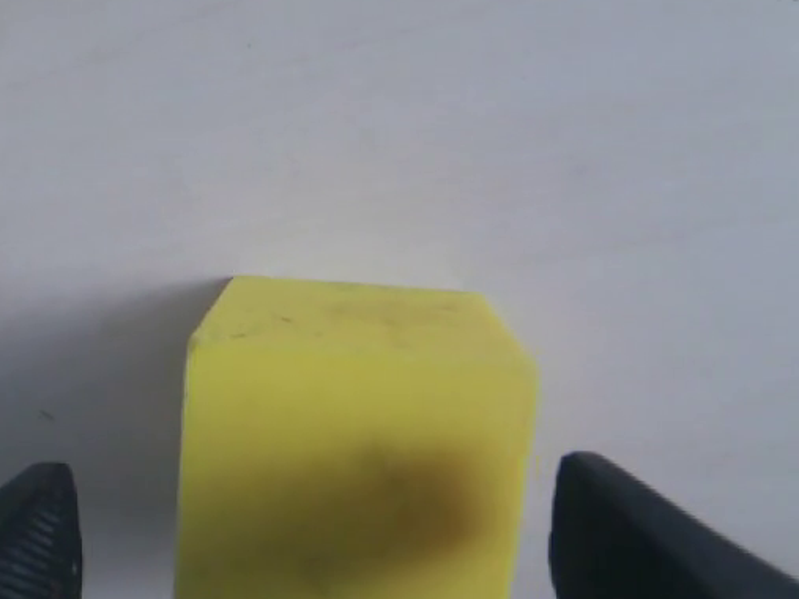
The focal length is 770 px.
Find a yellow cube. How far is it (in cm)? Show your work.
Pixel: (360, 415)
Opposite edges: (182, 462), (521, 490)
Apparent size = √((521 − 182)² + (490 − 462)²) = 340 px
Actual size ≈ 5.9 cm
Distance from the camera = focal length × actual size / apparent size = 770 × 5.9 / 340 = 13.4 cm
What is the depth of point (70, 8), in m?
0.179
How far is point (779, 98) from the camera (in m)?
0.176
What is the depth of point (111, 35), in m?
0.180
